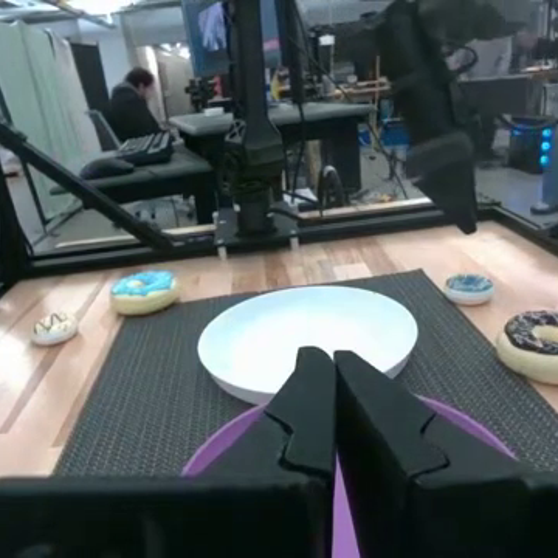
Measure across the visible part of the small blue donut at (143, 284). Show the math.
True span ≈ 6.8 cm
Edges: (117, 283), (172, 283)
Span in the image = 172 − 117 = 55 px
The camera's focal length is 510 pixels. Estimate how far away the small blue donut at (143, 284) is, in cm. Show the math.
Depth = focal length × true span ÷ span in the image = 510 × 6.8 ÷ 55 = 63.1 cm
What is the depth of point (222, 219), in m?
0.825
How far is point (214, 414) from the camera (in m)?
0.395
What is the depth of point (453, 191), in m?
0.454
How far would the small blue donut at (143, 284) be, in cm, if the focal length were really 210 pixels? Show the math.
Depth = focal length × true span ÷ span in the image = 210 × 6.8 ÷ 55 = 26.0 cm
